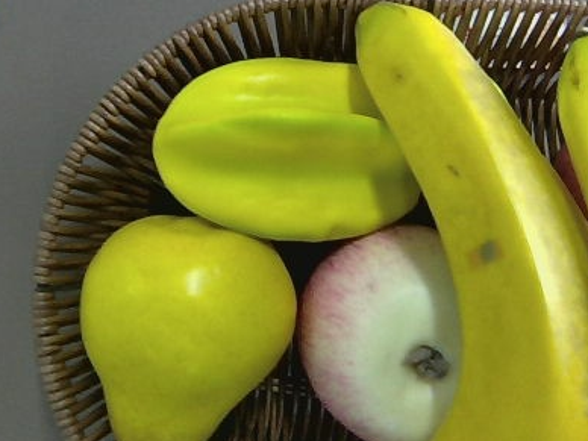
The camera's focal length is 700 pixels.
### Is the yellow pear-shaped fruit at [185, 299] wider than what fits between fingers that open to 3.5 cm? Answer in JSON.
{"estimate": true}

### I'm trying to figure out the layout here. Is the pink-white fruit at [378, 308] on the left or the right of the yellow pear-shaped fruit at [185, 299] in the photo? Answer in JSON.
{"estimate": "right"}

